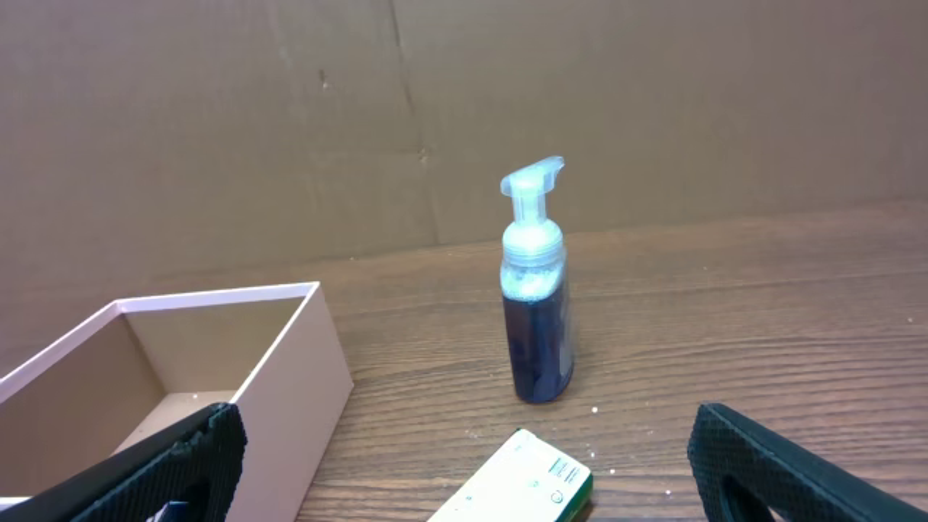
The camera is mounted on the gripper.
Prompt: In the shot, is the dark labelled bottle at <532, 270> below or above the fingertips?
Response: Above

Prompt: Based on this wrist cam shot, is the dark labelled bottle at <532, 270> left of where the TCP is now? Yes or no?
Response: No

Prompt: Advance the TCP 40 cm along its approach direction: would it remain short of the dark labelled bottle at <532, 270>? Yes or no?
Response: No

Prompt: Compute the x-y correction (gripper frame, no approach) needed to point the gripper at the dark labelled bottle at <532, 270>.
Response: Right by 4.6 cm and down by 6.4 cm

